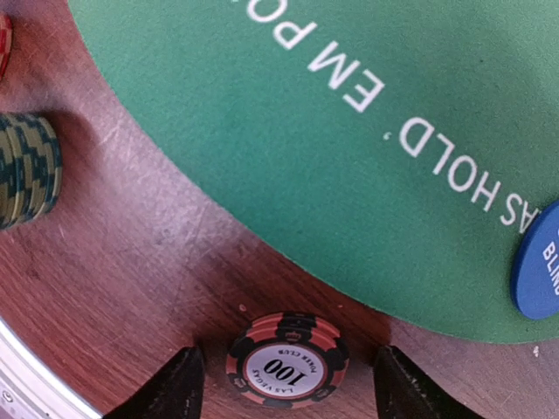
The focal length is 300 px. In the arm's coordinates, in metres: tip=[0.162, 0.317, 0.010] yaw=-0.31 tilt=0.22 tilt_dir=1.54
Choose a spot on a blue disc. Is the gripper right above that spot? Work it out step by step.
Blue disc: at (540, 262)
Spot straight below the gripper: (288, 366)
Gap right in the image ≈ 0.089 m
Gap up in the image ≈ 0.036 m
Image right, in the arm's axes = (cos(yaw), sin(yaw)) = (cos(-0.31), sin(-0.31)) = (0.952, -0.305)
Image up, in the arm's axes = (-sin(yaw), cos(yaw)) = (0.305, 0.952)
Move = gap right × image right + gap up × image up = 0.089 × (0.952, -0.305) + 0.036 × (0.305, 0.952) = (0.096, 0.007) m
New position = tip + move = (0.162, 0.317) + (0.096, 0.007) = (0.258, 0.324) m
Distance to move = √(0.096² + 0.007²) = 0.096 m
Lined up (within 0.02 m)? 0.096 ≥ 0.02, so no
